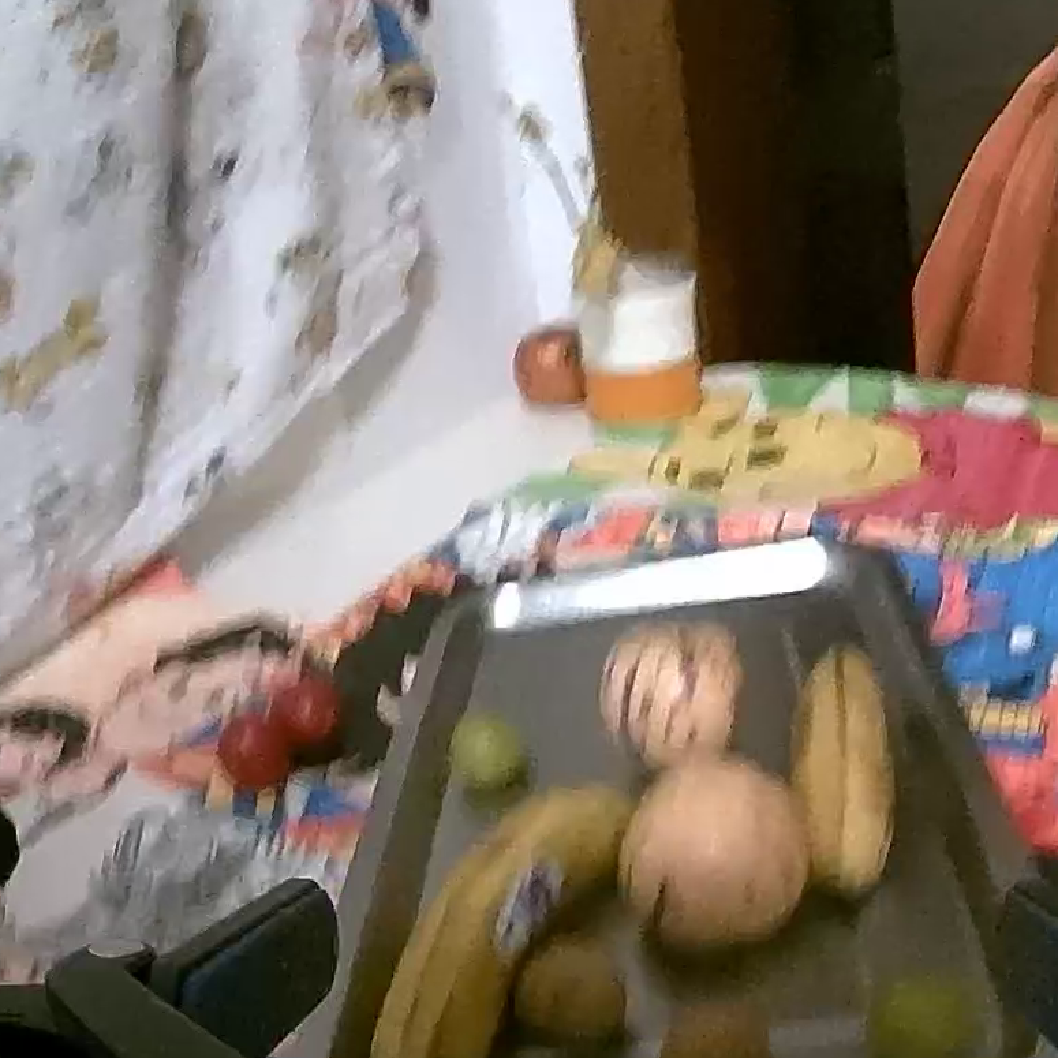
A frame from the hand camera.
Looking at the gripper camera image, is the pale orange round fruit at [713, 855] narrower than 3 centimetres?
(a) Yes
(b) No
b

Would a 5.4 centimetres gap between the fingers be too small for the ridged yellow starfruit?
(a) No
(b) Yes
a

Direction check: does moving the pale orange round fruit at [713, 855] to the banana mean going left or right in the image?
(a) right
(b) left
b

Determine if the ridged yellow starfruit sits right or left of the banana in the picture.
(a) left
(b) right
b

